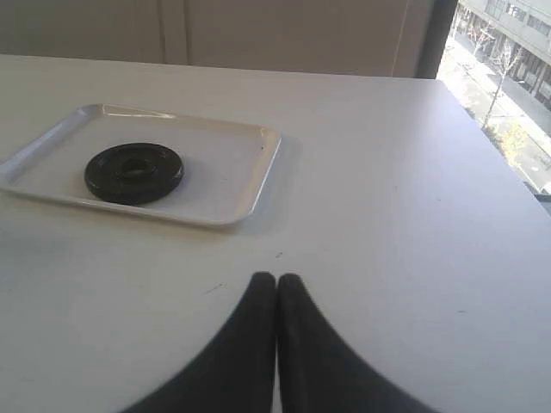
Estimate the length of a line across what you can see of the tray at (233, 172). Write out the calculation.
Physical size: about 25.4 cm
Opposite edges: (24, 147), (265, 181)
Size in pixels = sqrt((265 - 24)^2 + (181 - 147)^2) = 243 px
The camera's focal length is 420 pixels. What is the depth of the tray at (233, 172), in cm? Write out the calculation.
Distance from the camera = focal length * physical size / size in pixels = 420 * 25.4 / 243 = 43.9 cm
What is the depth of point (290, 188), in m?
0.419
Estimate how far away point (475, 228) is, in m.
0.383
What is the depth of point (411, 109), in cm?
58.5
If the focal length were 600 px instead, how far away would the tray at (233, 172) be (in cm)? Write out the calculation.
Distance from the camera = focal length * physical size / size in pixels = 600 * 25.4 / 243 = 62.7 cm
